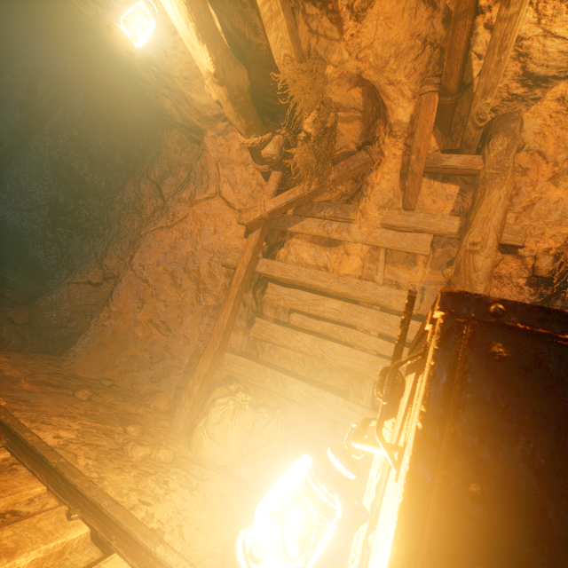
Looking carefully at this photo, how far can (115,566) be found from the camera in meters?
1.35

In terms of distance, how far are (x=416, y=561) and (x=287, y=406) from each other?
11.4 feet

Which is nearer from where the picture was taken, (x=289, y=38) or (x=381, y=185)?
(x=289, y=38)

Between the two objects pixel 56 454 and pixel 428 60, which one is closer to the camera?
pixel 56 454

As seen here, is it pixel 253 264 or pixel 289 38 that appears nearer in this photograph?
pixel 289 38

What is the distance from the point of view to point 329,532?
71cm

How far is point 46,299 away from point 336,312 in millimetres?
5161

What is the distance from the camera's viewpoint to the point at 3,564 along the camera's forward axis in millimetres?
1192

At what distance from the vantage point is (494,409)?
496 millimetres

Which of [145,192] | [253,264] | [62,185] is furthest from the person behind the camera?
[62,185]

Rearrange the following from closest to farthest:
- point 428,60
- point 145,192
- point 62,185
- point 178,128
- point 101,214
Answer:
point 428,60
point 178,128
point 145,192
point 101,214
point 62,185

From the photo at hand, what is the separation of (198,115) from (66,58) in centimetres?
606

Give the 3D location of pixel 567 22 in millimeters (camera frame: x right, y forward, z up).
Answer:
(2289, 2293, 2110)

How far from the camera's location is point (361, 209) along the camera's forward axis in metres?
3.59

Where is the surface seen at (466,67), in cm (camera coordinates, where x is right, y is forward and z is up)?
(183, 284, 216)

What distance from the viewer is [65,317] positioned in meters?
4.99

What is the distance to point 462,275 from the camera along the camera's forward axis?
277cm

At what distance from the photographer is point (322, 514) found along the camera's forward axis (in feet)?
2.46

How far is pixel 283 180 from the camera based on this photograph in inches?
162

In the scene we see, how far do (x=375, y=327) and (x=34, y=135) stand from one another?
972 cm

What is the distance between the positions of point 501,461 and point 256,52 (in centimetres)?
428

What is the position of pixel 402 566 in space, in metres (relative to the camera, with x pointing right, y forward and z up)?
(0.20, 0.47, -0.47)

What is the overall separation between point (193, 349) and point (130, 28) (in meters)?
3.70
